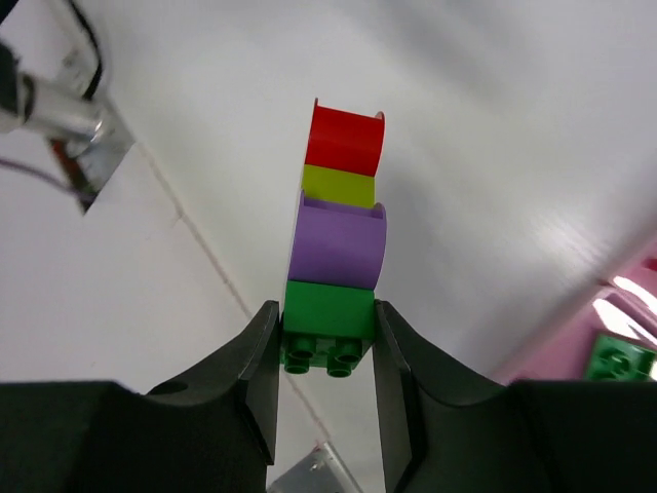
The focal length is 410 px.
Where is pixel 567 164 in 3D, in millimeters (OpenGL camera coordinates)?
(166, 62, -288)

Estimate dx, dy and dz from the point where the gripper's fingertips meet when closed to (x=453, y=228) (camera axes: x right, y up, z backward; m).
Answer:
(0.096, 0.040, -0.173)

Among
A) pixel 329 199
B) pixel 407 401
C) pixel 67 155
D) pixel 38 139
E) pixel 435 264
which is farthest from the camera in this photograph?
pixel 38 139

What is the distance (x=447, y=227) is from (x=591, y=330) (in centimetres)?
12.4

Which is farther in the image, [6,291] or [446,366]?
[6,291]

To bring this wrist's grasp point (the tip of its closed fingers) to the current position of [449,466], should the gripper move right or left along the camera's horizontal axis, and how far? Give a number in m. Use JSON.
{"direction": "right", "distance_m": 0.020}

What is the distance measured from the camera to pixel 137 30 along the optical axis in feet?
1.666

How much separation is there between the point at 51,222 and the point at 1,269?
15.0cm

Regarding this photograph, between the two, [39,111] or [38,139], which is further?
[38,139]

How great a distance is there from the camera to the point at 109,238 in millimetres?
507

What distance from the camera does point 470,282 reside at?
0.315 m

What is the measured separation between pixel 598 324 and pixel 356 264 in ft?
0.726

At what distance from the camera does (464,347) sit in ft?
1.032

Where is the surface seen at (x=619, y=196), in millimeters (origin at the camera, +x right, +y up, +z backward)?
(194, 37, -273)

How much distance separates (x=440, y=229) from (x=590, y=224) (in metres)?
0.104

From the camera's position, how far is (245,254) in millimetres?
414

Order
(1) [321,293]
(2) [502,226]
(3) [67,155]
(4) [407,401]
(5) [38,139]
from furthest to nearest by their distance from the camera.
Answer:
(5) [38,139]
(3) [67,155]
(2) [502,226]
(1) [321,293]
(4) [407,401]

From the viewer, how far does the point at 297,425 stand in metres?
0.376

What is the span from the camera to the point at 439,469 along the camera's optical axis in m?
0.063

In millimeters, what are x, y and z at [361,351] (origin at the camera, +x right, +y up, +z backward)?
(9, -34, -137)

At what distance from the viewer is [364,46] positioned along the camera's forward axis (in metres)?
0.363

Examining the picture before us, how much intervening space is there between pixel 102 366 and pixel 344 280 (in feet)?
1.596

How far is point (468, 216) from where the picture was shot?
31.7 cm

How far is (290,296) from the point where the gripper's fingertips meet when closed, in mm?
19

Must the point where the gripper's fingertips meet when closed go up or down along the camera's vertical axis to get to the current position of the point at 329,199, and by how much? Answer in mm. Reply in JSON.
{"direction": "up", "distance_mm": 43}

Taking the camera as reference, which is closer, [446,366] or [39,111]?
[446,366]

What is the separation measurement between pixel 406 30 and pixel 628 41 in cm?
16.5
